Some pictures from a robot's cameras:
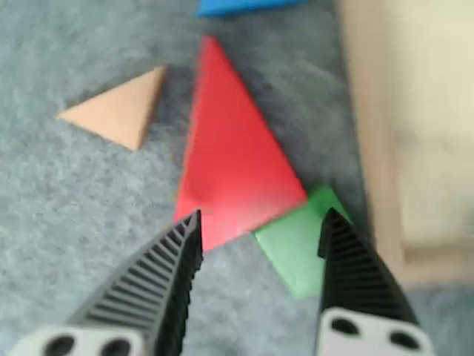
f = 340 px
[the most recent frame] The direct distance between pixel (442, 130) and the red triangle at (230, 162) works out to 2.9 in.
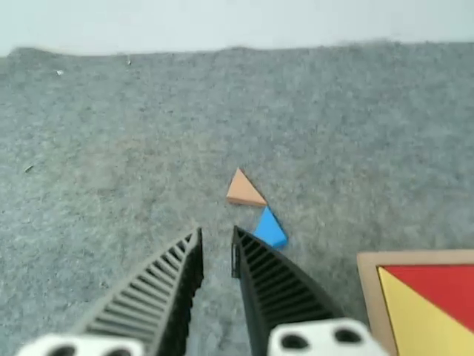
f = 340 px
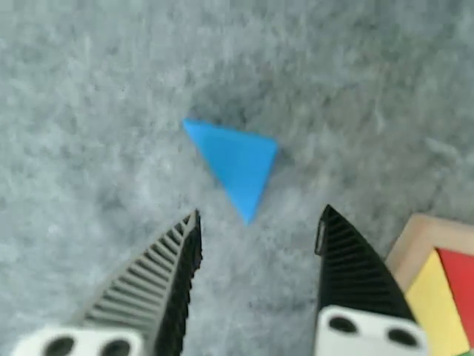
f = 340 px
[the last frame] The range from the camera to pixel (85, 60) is 4.7 in.
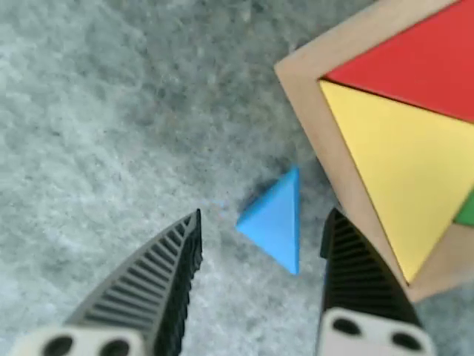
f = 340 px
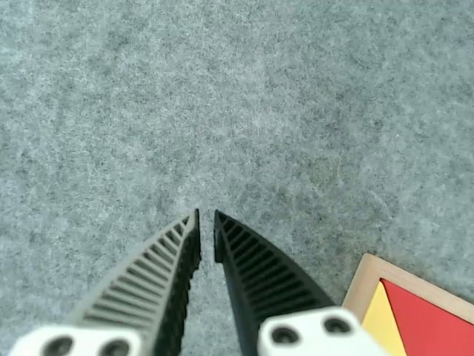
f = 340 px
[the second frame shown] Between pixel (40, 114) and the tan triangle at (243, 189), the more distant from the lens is pixel (40, 114).
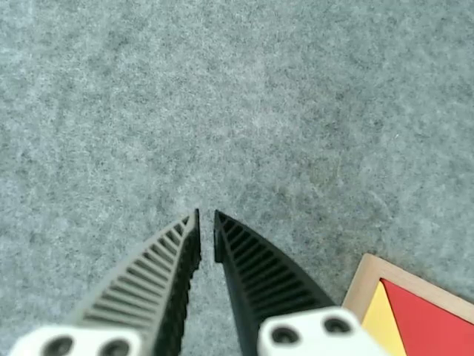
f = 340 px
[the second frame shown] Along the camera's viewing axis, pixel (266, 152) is 11.4 in out.
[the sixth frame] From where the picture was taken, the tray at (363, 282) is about 7.2 in away.
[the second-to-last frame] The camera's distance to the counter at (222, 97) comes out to 7.3 in.
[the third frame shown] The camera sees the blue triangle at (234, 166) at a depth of 5.1 in.
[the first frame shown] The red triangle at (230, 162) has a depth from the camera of 5.1 in.
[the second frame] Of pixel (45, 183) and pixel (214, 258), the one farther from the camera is pixel (45, 183).
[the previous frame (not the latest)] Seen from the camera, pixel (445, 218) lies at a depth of 7.6 in.
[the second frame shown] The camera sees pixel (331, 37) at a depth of 15.8 in.
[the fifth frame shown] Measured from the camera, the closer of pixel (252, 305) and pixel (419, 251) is pixel (252, 305).
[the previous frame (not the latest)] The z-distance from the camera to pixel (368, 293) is 7.1 in.
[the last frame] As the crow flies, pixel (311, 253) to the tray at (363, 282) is 1.2 in.
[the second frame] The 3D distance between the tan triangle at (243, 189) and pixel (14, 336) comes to 7.2 in.
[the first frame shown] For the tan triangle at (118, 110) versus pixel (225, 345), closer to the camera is the tan triangle at (118, 110).
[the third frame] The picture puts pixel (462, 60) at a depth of 4.5 in.
